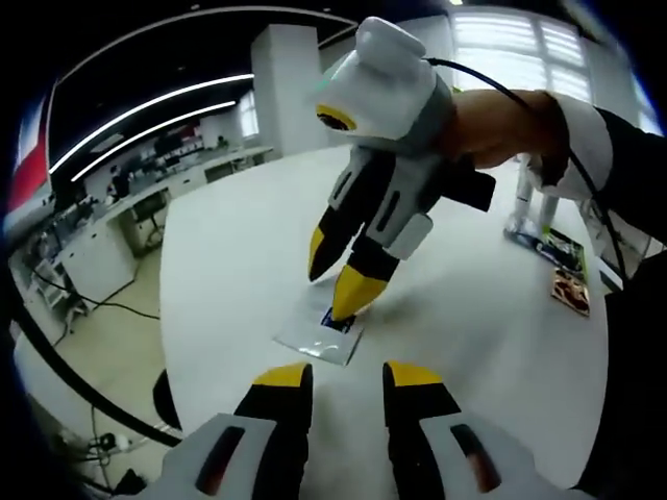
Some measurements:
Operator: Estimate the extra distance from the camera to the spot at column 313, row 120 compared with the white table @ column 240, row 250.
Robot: My estimate is 84.5 inches.
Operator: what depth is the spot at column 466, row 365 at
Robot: 4.8 inches or so.
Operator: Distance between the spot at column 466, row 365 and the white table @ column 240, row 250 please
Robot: Estimated: 11.1 inches.
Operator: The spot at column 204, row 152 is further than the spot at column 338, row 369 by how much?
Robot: The gap is 132.5 inches.
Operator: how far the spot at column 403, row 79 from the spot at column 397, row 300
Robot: Straight line: 6.3 inches.
